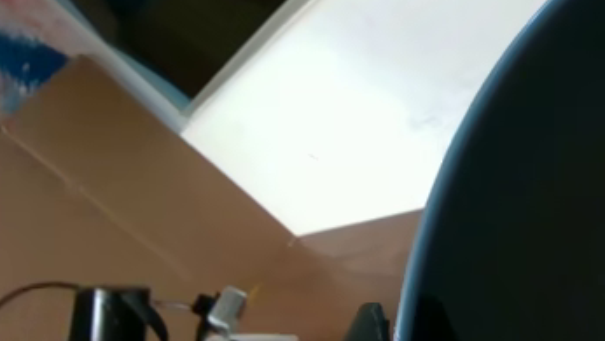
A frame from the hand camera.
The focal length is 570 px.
<question>Would you say the surface at (544, 249) is behind the surface at (18, 93), depth-wise, from the camera's view?
A: No B: Yes</question>
<answer>A</answer>
<question>What is the range offset of the surface at (392, 301) behind the surface at (425, 81)?
A: 10.7 centimeters B: 5.0 centimeters C: 7.3 centimeters</question>
<answer>A</answer>
<question>What depth would a depth sensor at the camera report for the surface at (513, 144)?
A: 11.9 centimeters B: 21.1 centimeters C: 6.7 centimeters</question>
<answer>A</answer>
<question>Give the depth of the surface at (62, 177) relative to the camera.
A: 60.3 centimeters B: 118.8 centimeters C: 30.6 centimeters D: 234.0 centimeters</question>
<answer>B</answer>
<question>What is the depth value of the surface at (233, 25)?
A: 70.7 centimeters B: 293.9 centimeters C: 113.6 centimeters D: 182.7 centimeters</question>
<answer>C</answer>
